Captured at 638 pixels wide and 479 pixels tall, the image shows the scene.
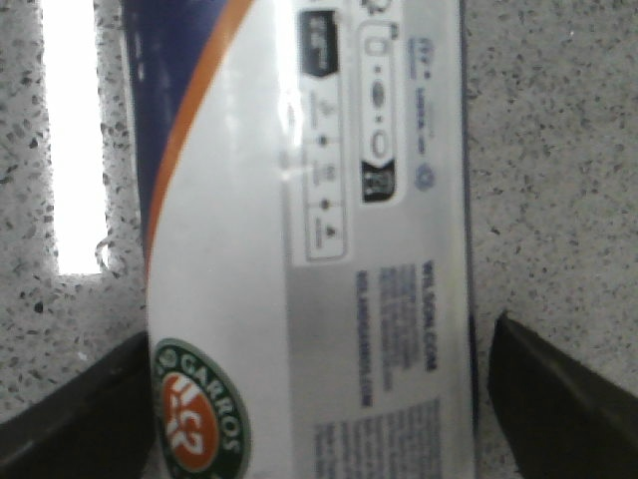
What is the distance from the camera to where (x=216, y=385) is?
84 mm

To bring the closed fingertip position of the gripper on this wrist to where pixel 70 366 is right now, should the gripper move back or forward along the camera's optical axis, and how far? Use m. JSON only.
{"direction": "forward", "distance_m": 0.022}

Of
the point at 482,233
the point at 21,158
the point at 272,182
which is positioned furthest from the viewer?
the point at 482,233

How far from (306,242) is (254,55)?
0.100 ft

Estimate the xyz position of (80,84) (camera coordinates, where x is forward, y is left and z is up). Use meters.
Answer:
(0.135, 0.064, 0.039)

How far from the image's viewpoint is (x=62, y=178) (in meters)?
0.135

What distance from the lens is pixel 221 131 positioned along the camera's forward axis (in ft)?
0.260

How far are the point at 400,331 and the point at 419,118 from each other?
37 mm

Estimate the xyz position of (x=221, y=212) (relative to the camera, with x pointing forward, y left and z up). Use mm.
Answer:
(81, 15, 3)

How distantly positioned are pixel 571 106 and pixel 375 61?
12.2 centimetres

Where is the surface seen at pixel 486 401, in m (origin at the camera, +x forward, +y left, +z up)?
(0.171, -0.059, -0.060)

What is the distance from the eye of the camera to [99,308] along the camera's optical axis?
139 millimetres

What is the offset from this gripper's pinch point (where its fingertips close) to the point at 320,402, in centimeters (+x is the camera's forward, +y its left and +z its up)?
(-3.5, 0.2, 0.3)

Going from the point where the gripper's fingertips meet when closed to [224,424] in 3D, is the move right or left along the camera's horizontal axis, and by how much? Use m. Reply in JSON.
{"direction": "left", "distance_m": 0.019}

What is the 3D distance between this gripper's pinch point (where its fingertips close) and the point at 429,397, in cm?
3.4

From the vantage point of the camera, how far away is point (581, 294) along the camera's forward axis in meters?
0.178

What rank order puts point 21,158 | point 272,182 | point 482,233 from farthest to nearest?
point 482,233
point 21,158
point 272,182

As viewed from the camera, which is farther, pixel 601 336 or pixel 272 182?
pixel 601 336

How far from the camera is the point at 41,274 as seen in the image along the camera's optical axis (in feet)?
0.444

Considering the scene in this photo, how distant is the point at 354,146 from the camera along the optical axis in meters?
0.080

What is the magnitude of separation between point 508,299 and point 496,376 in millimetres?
65

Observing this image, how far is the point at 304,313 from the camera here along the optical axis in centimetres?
8.0

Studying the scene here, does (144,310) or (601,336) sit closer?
(144,310)

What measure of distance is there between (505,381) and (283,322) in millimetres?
56

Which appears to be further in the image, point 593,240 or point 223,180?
point 593,240

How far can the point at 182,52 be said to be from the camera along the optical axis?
80mm

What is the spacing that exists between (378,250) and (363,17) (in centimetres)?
3.8
